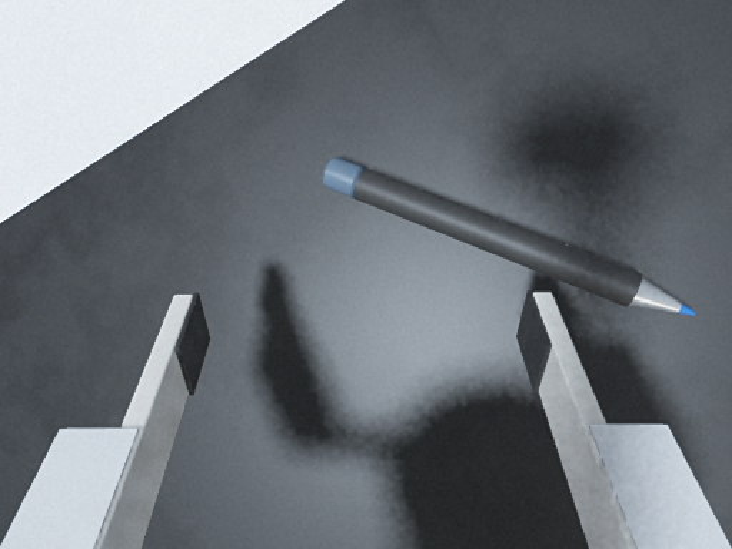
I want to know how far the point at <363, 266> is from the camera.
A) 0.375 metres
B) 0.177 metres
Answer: B
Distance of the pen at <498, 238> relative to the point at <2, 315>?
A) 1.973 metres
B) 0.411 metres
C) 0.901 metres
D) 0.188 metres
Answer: D
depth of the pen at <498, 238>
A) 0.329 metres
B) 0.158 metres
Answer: B
